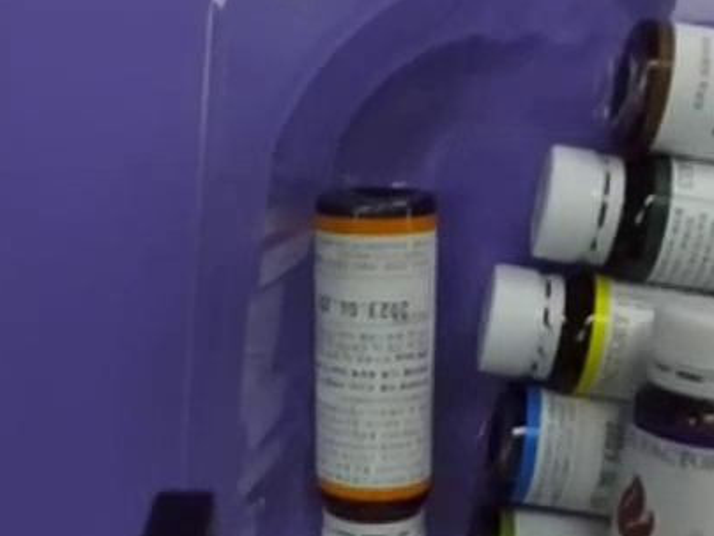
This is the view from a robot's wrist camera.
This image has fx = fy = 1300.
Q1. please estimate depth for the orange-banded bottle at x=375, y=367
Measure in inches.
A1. Roughly 9.7 in.

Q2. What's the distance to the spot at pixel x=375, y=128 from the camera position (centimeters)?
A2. 26.9 cm, roughly.

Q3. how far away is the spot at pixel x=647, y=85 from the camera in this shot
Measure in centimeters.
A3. About 23.8 cm.

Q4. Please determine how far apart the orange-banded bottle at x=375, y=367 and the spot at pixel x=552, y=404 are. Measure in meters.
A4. About 0.036 m apart.

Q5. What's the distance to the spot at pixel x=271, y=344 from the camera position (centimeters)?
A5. The camera is 27.9 cm from the spot at pixel x=271, y=344.

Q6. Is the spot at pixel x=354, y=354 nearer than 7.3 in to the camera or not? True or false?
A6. false

